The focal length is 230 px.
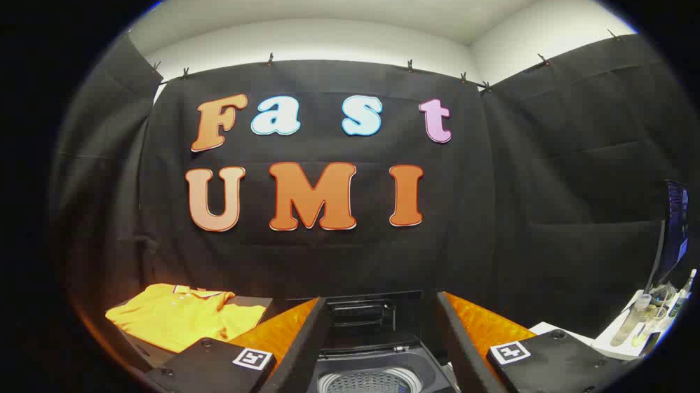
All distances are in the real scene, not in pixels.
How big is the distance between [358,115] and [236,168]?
63.4cm

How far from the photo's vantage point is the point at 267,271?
0.909 m

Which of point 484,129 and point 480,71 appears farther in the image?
point 480,71

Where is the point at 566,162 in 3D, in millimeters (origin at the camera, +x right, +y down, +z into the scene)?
(1048, -206, 706)

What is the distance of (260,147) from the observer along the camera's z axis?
0.934 metres

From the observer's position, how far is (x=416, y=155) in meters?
1.056

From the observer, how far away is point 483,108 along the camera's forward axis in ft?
3.904

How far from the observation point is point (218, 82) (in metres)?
0.910

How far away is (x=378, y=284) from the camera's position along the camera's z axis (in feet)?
3.199

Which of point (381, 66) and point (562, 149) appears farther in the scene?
point (381, 66)

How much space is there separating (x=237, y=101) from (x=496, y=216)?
1.576m

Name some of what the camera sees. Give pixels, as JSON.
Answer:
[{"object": "dark monitor", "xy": [672, 233]}, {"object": "yellow-orange shirt", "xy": [182, 317]}]

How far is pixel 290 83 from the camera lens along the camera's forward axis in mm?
985

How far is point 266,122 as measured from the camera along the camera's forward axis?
37.41 inches

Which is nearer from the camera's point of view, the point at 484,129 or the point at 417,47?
the point at 484,129

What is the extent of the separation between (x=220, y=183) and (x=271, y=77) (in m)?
0.662

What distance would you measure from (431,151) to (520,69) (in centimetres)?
109.5

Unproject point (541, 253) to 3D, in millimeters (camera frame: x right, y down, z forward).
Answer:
(964, 340, 806)
